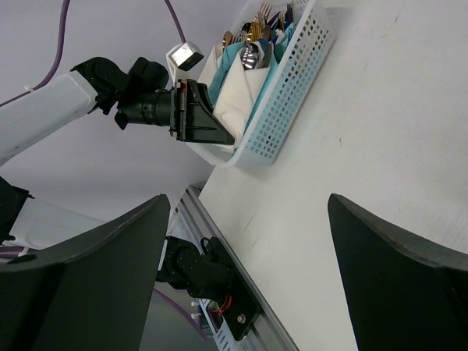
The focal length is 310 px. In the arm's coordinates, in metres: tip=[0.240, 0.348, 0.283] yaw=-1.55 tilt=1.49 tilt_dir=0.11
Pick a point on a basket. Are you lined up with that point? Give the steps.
Basket: pixel (310, 42)
Spot straight below the gripper: (448, 282)
Gap right in the picture ≈ -0.063 m
Gap up in the picture ≈ 0.378 m
Picture right, in the arm's axes = (cos(yaw), sin(yaw)) = (cos(-1.55), sin(-1.55)) = (0.021, -1.000)
Picture up, in the arm's axes = (-sin(yaw), cos(yaw)) = (1.000, 0.021)
Move = gap right · picture right + gap up · picture up = -0.063 · (0.021, -1.000) + 0.378 · (1.000, 0.021) = (0.377, 0.071) m
Target = tip + move = (0.240, 0.348) + (0.377, 0.071) = (0.617, 0.419) m
Distance to move = √(0.377² + 0.071²) = 0.384 m
Lined up (within 0.02 m)? 0.384 ≥ 0.02, so no
